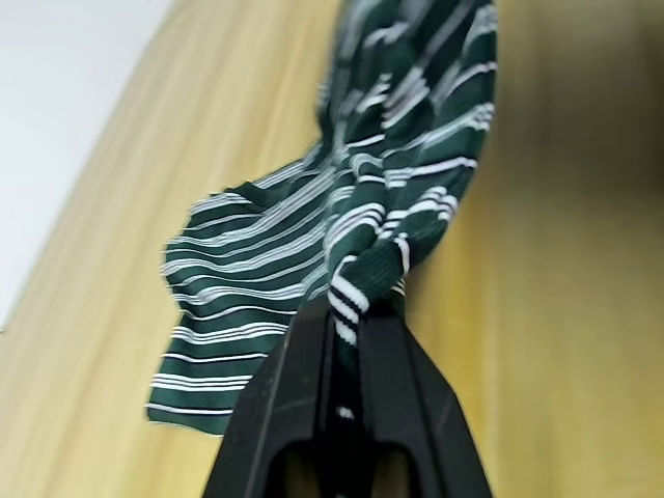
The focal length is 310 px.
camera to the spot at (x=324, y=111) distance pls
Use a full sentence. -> The depth of the spot at (x=324, y=111) is 24.8 cm.
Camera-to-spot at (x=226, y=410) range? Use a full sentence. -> The distance from the camera to the spot at (x=226, y=410) comes out to 19.6 cm.
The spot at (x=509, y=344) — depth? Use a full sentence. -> The spot at (x=509, y=344) lies at roughly 14.4 cm from the camera.
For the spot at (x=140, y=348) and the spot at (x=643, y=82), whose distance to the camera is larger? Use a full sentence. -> Comparing the spot at (x=140, y=348) with the spot at (x=643, y=82), the object at greater depth is the spot at (x=140, y=348).
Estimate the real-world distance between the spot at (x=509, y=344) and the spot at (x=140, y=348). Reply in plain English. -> Straight-line distance, the spot at (x=509, y=344) to the spot at (x=140, y=348): 32.6 cm.
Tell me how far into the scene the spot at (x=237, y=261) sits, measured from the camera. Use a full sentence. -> Looking through the camera, the spot at (x=237, y=261) is about 23.5 cm away.
